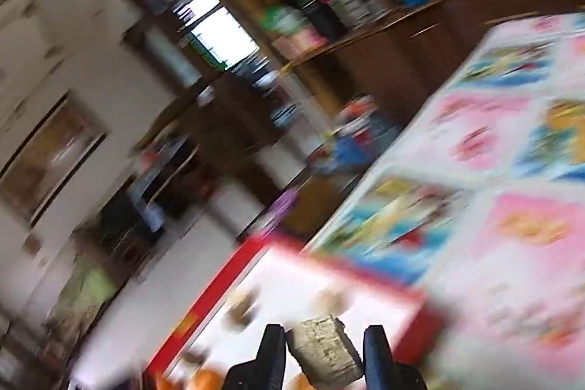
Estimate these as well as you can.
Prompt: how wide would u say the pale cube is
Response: 19 mm

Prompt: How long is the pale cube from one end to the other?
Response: 27 mm

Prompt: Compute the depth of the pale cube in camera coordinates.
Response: 117 mm

